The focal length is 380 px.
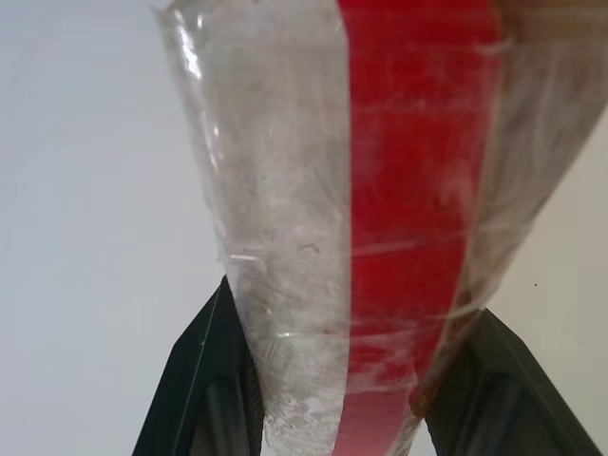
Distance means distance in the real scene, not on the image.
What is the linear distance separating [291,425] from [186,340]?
0.097 ft

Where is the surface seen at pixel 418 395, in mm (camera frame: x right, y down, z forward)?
(22, 31, 70)

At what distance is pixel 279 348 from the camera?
6.8 cm

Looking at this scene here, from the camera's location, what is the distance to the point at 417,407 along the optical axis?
72 mm

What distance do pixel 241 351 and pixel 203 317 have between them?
11mm

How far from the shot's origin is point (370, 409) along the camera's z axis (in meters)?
0.07

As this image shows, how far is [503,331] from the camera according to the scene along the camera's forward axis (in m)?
0.07

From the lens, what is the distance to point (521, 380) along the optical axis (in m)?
0.06

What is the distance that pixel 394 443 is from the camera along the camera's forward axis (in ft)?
0.26

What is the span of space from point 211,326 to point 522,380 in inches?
2.19

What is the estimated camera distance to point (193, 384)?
0.204 ft

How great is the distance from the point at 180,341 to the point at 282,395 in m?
0.02

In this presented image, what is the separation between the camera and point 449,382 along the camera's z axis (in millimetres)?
69

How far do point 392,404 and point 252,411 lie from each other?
0.03m

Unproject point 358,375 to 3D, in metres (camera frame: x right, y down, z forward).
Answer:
(0.010, 0.026, 0.066)

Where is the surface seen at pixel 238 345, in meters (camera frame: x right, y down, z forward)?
(-0.011, 0.020, 0.066)

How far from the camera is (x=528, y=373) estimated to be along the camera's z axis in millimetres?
65
